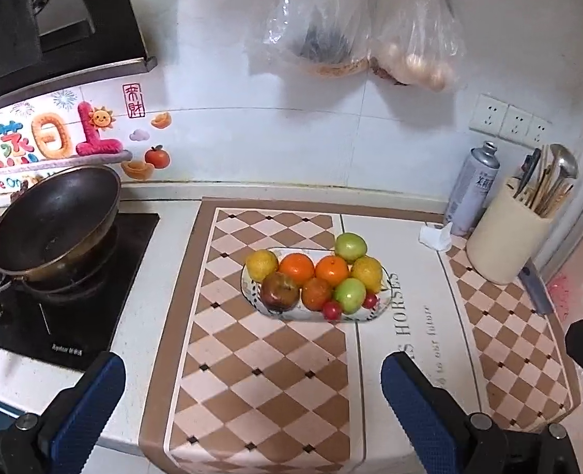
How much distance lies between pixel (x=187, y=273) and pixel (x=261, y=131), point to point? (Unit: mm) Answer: Around 329 millimetres
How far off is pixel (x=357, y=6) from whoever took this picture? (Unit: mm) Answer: Around 387 millimetres
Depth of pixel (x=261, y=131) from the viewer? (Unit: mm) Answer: Around 640 millimetres
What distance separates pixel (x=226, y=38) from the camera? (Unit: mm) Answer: Around 492 millimetres
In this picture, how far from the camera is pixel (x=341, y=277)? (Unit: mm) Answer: Around 547 millimetres
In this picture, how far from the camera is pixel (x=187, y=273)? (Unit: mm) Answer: Around 580 millimetres
